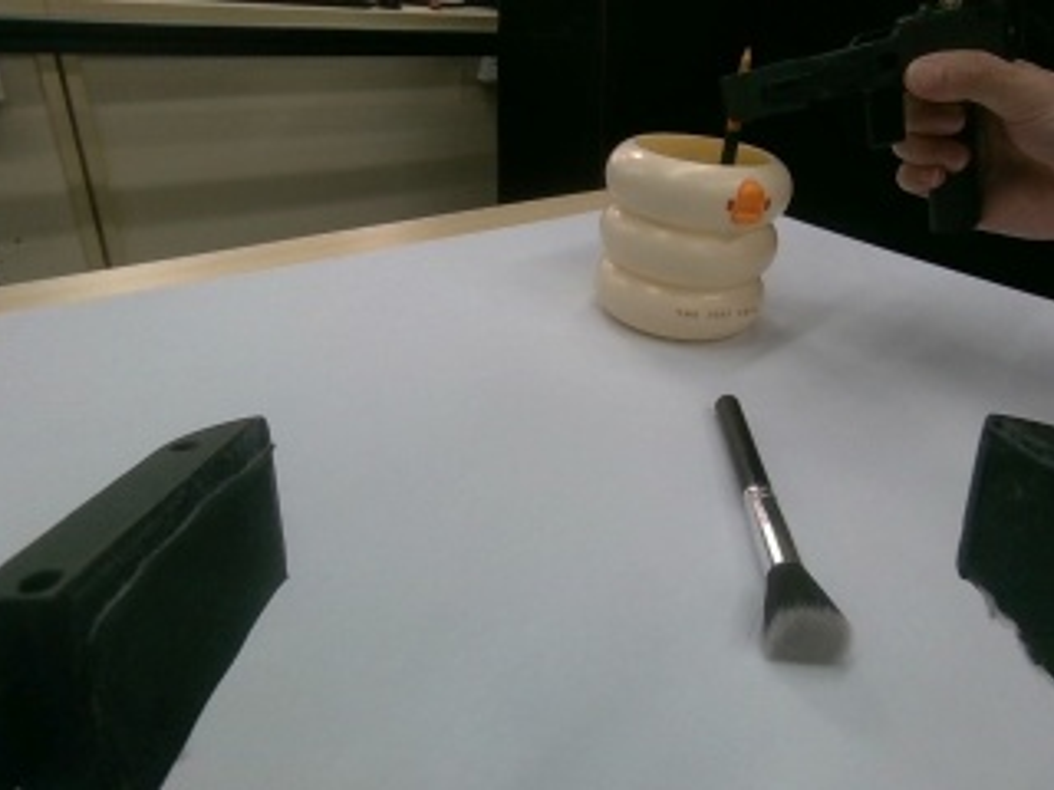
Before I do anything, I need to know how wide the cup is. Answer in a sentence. That'd be about 9.7 cm.
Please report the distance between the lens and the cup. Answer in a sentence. The camera is 37.1 cm from the cup.
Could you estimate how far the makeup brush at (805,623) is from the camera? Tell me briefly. Close to 20.8 cm.
